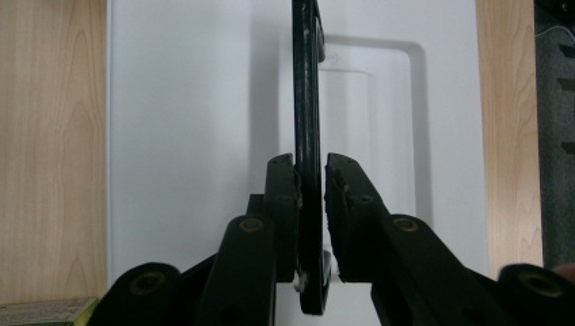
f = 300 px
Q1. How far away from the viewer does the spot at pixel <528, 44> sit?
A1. 33.9 cm

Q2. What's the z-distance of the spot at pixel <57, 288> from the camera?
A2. 23.3 cm

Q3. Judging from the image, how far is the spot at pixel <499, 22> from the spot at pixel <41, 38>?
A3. 45.5 cm

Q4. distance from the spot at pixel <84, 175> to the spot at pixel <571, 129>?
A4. 160.9 cm

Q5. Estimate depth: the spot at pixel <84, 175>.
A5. 24.0 cm

